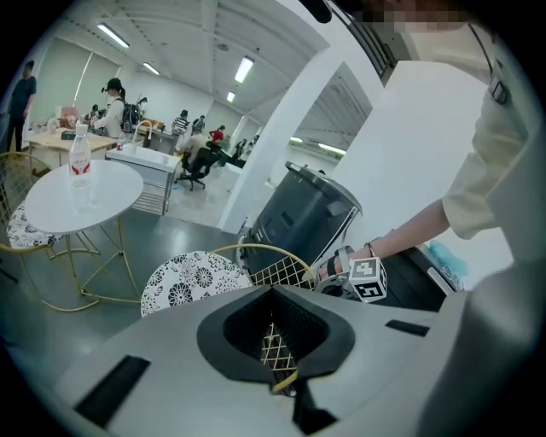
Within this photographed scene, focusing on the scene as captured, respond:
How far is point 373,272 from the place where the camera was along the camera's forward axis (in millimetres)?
214

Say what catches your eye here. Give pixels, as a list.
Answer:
- dark office chair (197, 166)
- round white table (51, 210)

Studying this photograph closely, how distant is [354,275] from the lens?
0.233 metres

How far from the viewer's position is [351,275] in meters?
0.237

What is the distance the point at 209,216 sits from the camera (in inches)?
71.21
